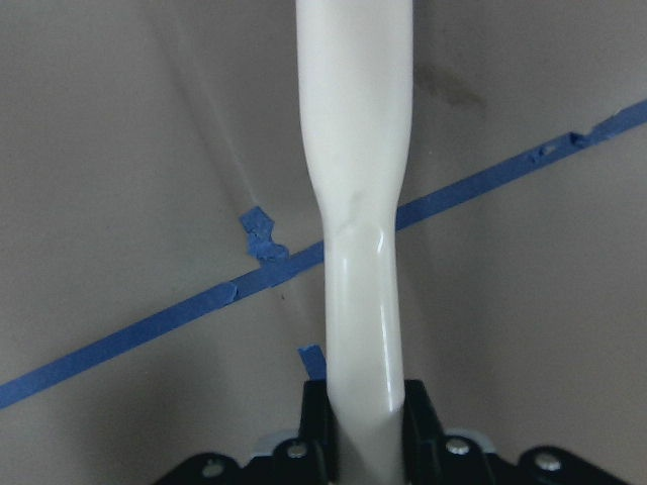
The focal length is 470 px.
The photo places the spot at (115, 179) at a depth of 0.210 metres.
The photo places the spot at (418, 194) at a depth of 0.217 metres.
The photo places the spot at (199, 199) at a depth of 0.212 metres.
